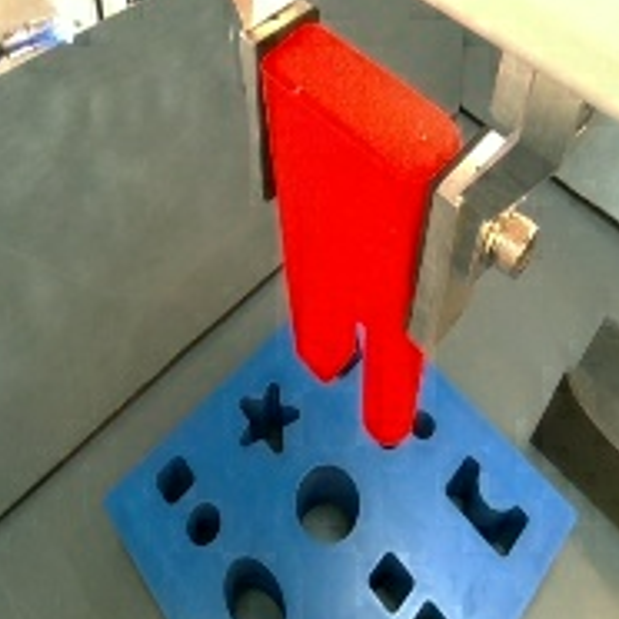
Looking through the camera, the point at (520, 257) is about 116 millimetres away.
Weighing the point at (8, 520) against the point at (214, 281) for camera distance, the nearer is the point at (8, 520).
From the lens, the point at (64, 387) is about 418 millimetres away.
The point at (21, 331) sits 401 millimetres from the camera.
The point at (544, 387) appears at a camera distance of 454 millimetres.
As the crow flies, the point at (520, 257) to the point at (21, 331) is 391 millimetres.
